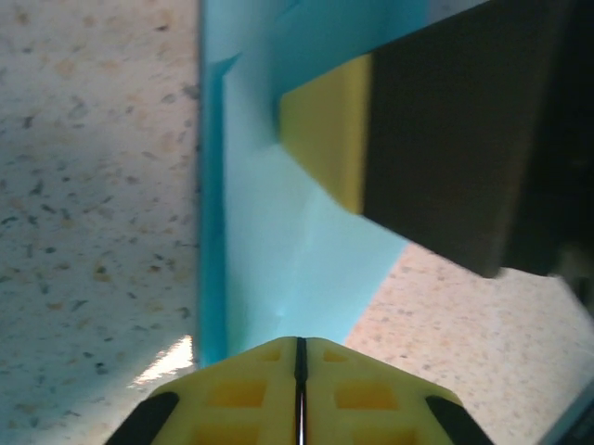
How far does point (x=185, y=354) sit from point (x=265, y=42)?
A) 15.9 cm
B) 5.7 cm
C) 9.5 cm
C)
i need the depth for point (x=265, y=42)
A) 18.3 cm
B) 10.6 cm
B)
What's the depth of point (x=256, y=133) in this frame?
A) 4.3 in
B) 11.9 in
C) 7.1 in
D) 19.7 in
A)
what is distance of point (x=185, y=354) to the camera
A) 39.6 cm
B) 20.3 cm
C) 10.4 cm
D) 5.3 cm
C)
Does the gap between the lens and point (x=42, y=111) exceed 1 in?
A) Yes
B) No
A)
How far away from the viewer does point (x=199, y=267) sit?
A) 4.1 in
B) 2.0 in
A)
